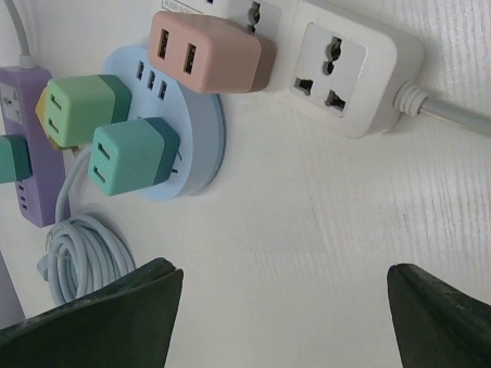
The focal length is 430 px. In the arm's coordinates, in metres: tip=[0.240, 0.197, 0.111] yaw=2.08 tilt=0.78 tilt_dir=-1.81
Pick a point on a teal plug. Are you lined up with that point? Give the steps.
Teal plug: pixel (134, 152)
Going straight down, the gripper lands at: (397, 196)
Gap right in the picture ≈ -0.135 m
Gap up in the picture ≈ 0.017 m
Picture right, in the arm's axes = (cos(yaw), sin(yaw)) = (cos(2.08), sin(2.08)) = (-0.487, 0.873)
Picture up, in the arm's axes = (-sin(yaw), cos(yaw)) = (-0.873, -0.487)
Move = gap right × picture right + gap up × picture up = -0.135 × (-0.487, 0.873) + 0.017 × (-0.873, -0.487) = (0.051, -0.126) m
Target = tip + move = (0.240, 0.197) + (0.051, -0.126) = (0.291, 0.071) m
Distance to move = √(0.051² + (-0.126)²) = 0.136 m
Lined up (within 0.02 m)? 0.136 ≥ 0.02, so no
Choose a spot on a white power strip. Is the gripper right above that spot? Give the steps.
White power strip: pixel (341, 67)
Going straight down, the gripper lands at: (397, 196)
Gap right in the picture ≈ -0.020 m
Gap up in the picture ≈ 0.065 m
Picture right, in the arm's axes = (cos(yaw), sin(yaw)) = (cos(2.08), sin(2.08)) = (-0.487, 0.873)
Picture up, in the arm's axes = (-sin(yaw), cos(yaw)) = (-0.873, -0.487)
Move = gap right × picture right + gap up × picture up = -0.020 × (-0.487, 0.873) + 0.065 × (-0.873, -0.487) = (-0.047, -0.049) m
Target = tip + move = (0.240, 0.197) + (-0.047, -0.049) = (0.193, 0.148) m
Distance to move = √((-0.047)² + (-0.049)²) = 0.068 m
Lined up (within 0.02 m)? 0.068 ≥ 0.02, so no
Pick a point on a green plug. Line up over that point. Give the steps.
Green plug: pixel (83, 103)
Going straight down, the gripper lands at: (397, 196)
Gap right in the picture ≈ -0.181 m
Gap up in the picture ≈ 0.041 m
Picture right, in the arm's axes = (cos(yaw), sin(yaw)) = (cos(2.08), sin(2.08)) = (-0.487, 0.873)
Picture up, in the arm's axes = (-sin(yaw), cos(yaw)) = (-0.873, -0.487)
Move = gap right × picture right + gap up × picture up = -0.181 × (-0.487, 0.873) + 0.041 × (-0.873, -0.487) = (0.052, -0.178) m
Target = tip + move = (0.240, 0.197) + (0.052, -0.178) = (0.292, 0.019) m
Distance to move = √(0.052² + (-0.178)²) = 0.185 m
Lined up before the move (within 0.02 m)? 0.185 ≥ 0.02, so no
